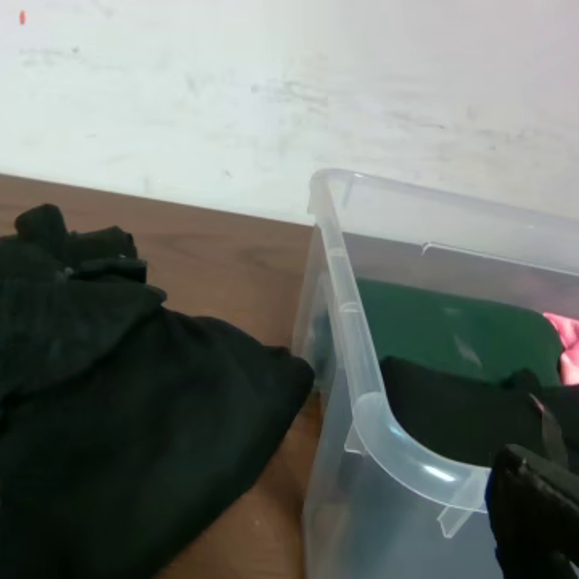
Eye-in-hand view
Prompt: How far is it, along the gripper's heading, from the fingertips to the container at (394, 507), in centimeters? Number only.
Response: 5.7

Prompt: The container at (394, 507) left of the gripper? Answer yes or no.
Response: No

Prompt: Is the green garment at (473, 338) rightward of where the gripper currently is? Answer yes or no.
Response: Yes

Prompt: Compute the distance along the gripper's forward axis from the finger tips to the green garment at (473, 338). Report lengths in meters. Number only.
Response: 0.219

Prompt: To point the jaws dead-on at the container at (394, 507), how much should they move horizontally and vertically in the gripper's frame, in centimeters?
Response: right 5.8, then down 7.3

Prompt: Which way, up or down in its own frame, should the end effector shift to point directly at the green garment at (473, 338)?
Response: down

